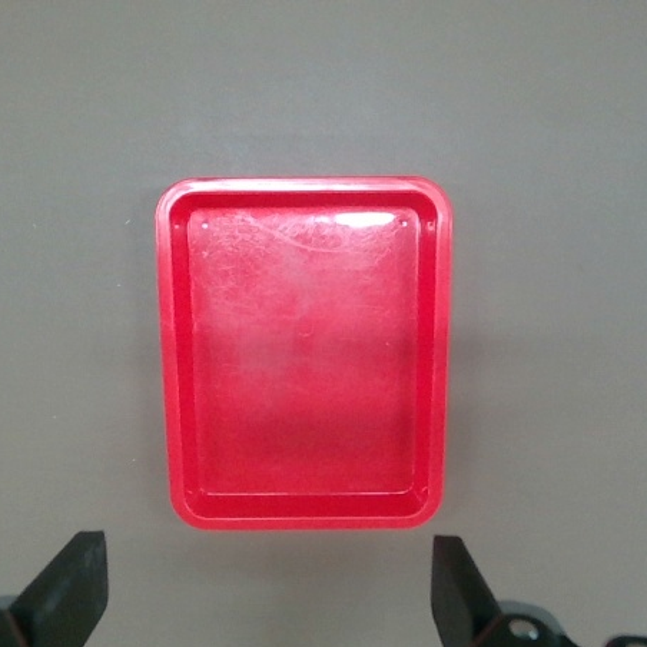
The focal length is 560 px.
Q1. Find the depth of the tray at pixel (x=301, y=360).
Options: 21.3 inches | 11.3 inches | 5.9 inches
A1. 21.3 inches

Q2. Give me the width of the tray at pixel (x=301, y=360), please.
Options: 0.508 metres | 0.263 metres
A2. 0.263 metres

